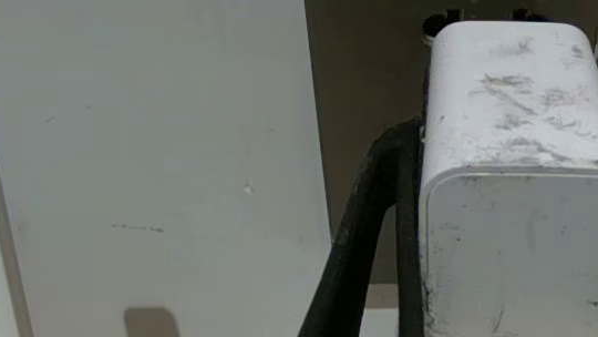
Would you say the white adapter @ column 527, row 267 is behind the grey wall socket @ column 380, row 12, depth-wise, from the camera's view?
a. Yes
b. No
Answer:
b.
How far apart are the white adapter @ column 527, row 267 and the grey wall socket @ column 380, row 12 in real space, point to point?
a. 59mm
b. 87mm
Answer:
a.
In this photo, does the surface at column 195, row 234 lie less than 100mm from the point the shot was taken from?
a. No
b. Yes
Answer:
a.
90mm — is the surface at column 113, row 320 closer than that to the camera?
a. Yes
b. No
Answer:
b.
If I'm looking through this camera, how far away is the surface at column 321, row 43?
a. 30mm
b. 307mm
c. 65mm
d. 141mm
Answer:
d.
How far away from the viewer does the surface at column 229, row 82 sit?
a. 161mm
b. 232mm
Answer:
a.
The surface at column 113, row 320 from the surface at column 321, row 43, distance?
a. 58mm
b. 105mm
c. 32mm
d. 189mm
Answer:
b.
